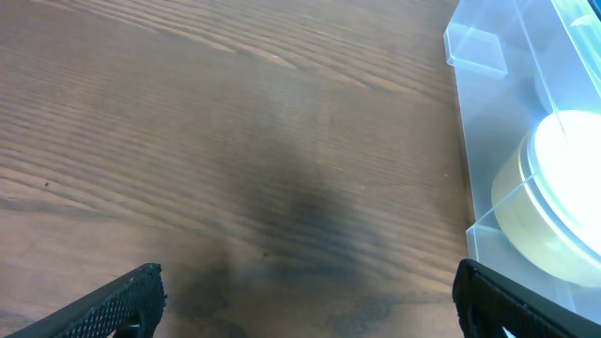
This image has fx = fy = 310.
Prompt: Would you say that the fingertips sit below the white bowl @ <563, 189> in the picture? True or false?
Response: True

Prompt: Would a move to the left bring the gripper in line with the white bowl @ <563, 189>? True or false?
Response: False

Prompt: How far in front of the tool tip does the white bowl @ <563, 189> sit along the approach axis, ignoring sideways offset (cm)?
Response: 7.8cm

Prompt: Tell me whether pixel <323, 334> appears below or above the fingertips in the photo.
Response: Below

